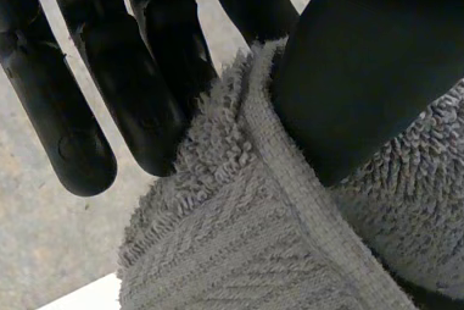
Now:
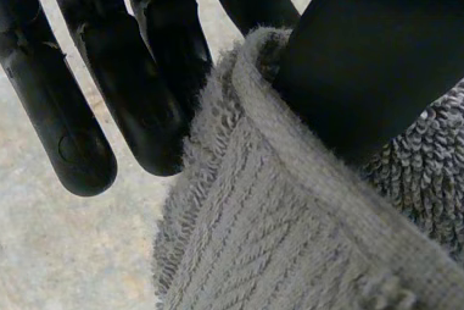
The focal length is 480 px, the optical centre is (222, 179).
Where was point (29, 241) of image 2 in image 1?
out of view
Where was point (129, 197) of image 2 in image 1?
out of view
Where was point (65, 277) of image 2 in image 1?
out of view
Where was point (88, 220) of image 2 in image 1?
out of view
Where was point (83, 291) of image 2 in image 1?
out of view
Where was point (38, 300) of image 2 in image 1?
out of view
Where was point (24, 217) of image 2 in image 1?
out of view
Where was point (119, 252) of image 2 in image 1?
out of view
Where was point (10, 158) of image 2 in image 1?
out of view
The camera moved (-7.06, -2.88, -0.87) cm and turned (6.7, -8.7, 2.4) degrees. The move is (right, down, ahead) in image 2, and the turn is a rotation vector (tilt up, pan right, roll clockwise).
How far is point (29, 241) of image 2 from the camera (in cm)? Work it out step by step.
In image 1: out of view, so can't triangulate
Depth by eye ≈ 65.2 cm
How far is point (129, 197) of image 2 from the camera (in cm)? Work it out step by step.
In image 1: out of view, so can't triangulate
Depth by eye ≈ 67.3 cm
